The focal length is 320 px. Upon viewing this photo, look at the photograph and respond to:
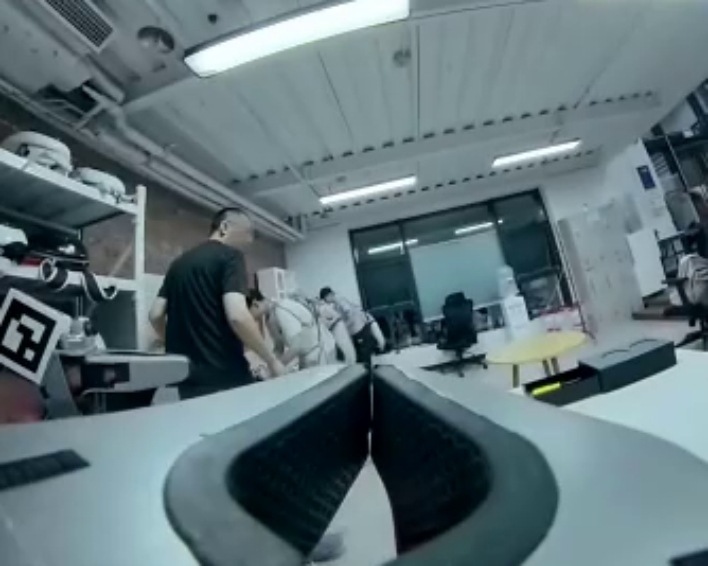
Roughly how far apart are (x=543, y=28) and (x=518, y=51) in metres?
0.304

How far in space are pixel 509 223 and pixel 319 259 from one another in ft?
10.310

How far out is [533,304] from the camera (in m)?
4.636

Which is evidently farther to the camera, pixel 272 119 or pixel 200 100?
pixel 272 119

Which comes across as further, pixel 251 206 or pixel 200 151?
pixel 251 206

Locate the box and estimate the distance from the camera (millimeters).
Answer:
[626, 361], 696 millimeters

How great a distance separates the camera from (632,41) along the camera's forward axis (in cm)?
182.3

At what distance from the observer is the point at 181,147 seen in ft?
9.113

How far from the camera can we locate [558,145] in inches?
128.31

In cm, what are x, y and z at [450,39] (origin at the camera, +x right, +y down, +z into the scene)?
(71.5, -177.8, 186.8)

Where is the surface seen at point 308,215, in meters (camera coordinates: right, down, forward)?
(-0.748, -1.082, 5.096)

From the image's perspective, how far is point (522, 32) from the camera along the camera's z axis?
1.809 metres

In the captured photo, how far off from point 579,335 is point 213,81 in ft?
9.885

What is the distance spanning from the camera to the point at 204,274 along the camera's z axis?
135.1 centimetres

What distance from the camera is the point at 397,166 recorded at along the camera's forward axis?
408.2 centimetres

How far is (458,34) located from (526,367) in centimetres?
388.0

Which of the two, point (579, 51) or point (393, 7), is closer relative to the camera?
point (393, 7)

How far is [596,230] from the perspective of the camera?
4.254 m
